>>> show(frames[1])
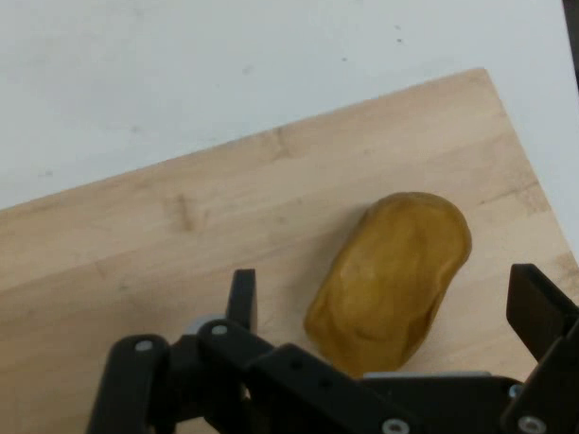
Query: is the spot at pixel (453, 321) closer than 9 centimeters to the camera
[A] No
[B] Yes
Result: [A]
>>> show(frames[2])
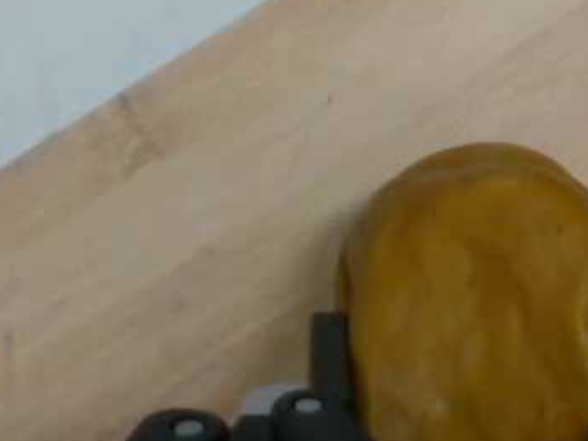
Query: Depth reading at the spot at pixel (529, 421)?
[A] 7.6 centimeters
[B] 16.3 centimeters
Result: [B]
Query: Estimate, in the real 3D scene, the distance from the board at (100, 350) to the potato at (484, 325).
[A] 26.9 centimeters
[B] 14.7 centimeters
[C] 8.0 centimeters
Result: [C]
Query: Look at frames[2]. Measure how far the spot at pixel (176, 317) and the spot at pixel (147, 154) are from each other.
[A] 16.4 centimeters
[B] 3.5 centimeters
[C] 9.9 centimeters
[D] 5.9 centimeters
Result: [B]
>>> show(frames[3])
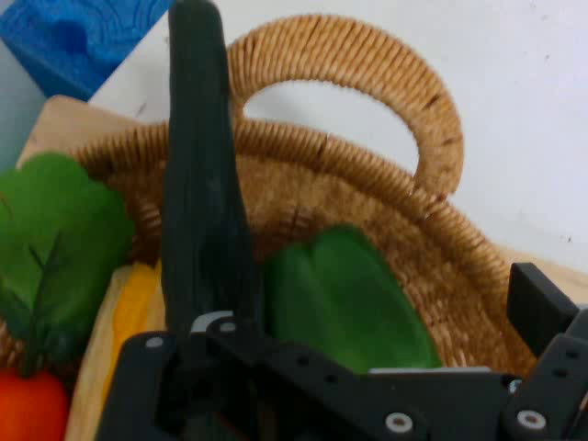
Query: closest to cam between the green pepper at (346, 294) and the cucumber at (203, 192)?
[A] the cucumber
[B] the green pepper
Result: [A]
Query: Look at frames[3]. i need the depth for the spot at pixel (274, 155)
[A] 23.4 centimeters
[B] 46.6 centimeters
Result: [A]
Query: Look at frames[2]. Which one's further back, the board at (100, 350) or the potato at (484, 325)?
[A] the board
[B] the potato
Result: [A]
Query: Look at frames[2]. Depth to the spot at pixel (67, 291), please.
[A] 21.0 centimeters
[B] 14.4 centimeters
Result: [A]
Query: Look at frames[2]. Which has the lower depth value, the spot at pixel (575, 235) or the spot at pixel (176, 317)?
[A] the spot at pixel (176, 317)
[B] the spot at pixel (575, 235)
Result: [B]
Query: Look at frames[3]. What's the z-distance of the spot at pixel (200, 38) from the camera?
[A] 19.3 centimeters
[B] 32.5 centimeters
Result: [A]
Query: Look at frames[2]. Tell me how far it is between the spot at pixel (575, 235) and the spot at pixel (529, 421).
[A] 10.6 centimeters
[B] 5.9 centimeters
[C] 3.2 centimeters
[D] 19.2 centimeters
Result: [C]
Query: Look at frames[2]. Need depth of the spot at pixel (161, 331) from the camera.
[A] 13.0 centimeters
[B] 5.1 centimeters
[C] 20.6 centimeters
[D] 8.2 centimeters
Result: [C]
